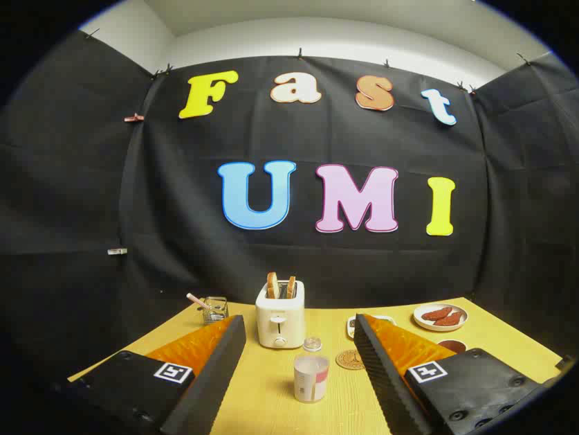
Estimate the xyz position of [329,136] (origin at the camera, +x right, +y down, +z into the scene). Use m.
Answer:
(0.168, -0.402, 0.915)

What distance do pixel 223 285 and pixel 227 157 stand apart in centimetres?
60.7

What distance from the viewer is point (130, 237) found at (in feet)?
2.846

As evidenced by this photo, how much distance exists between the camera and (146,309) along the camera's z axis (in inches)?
33.38

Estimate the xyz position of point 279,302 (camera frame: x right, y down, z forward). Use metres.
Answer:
(-0.028, 0.235, 0.513)

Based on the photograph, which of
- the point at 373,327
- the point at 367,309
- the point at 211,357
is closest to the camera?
the point at 211,357

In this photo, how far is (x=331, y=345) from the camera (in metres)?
0.516

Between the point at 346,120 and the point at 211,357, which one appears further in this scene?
the point at 346,120

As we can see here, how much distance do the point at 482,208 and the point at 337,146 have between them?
89.8 cm

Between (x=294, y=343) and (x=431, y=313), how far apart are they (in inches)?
19.73

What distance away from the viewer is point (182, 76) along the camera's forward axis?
3.039 feet

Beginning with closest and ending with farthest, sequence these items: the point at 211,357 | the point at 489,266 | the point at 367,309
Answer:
the point at 211,357 < the point at 367,309 < the point at 489,266

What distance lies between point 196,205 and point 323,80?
909mm

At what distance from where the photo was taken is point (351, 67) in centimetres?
94.1

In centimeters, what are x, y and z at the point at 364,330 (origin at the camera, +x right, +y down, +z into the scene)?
(4.4, 7.7, 11.4)

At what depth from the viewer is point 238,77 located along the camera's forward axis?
0.931m

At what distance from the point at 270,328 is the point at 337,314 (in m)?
0.325

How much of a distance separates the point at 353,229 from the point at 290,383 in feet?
2.258

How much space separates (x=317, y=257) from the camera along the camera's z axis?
884 millimetres

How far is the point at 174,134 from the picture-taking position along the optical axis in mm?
906

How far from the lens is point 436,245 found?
0.896m

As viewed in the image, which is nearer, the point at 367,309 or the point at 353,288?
the point at 367,309

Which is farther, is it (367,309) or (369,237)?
(369,237)
